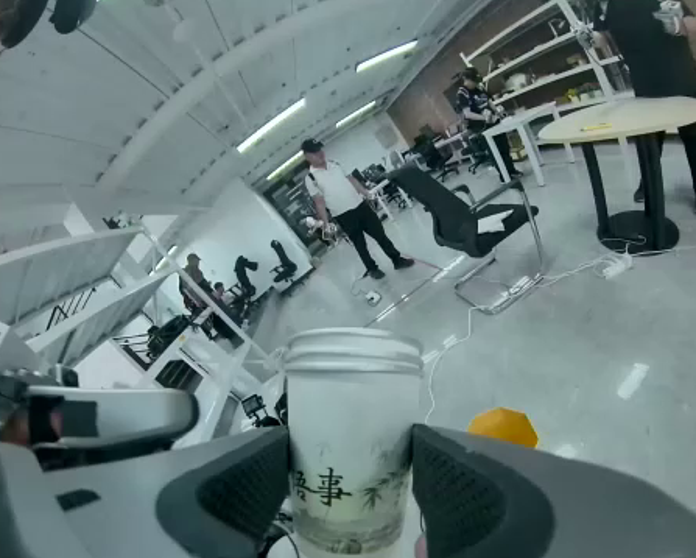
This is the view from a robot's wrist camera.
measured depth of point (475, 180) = 146.3 inches
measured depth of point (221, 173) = 162.2 inches
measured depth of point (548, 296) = 42.1 inches
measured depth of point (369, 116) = 233.1 inches
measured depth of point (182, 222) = 182.5 inches
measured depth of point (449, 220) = 53.6 inches
